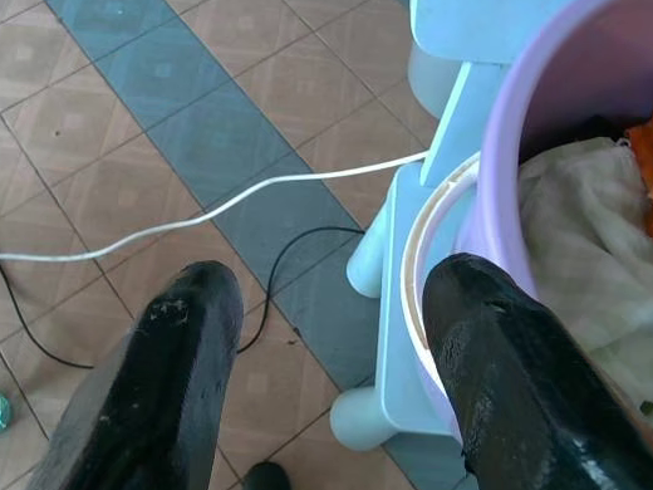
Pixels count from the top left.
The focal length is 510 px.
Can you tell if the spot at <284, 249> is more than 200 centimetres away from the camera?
No.

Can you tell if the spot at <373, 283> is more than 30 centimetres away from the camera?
Yes.

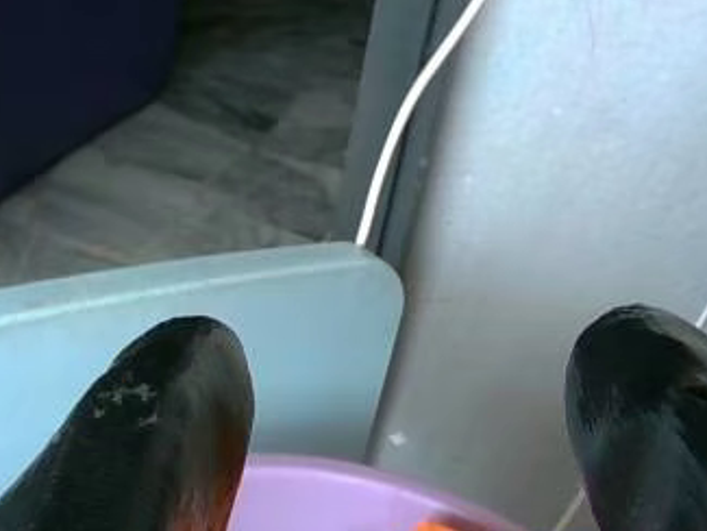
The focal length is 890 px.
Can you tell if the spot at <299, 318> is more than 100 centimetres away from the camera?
No.

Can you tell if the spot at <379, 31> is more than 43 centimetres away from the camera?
Yes.

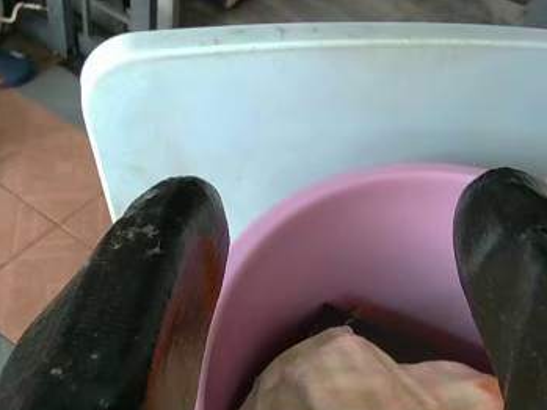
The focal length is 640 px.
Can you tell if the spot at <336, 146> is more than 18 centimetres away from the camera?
Yes.

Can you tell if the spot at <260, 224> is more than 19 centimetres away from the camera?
Yes.

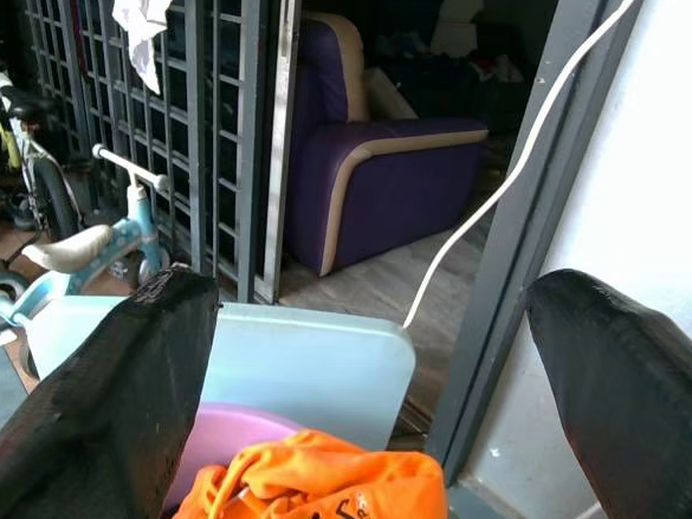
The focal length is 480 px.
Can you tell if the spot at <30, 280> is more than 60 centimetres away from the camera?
Yes.

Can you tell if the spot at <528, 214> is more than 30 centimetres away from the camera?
Yes.

